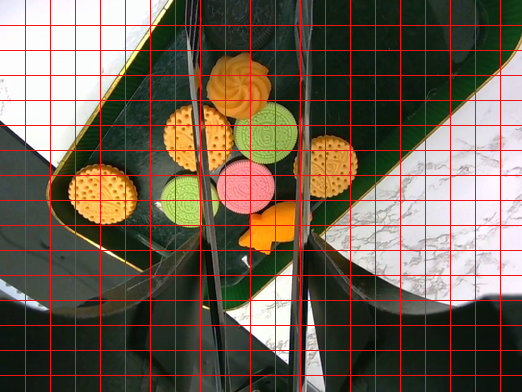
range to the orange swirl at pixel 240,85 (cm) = 20.1
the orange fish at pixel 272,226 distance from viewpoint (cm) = 25.2
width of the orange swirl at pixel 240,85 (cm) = 4.0
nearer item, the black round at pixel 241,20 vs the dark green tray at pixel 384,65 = black round
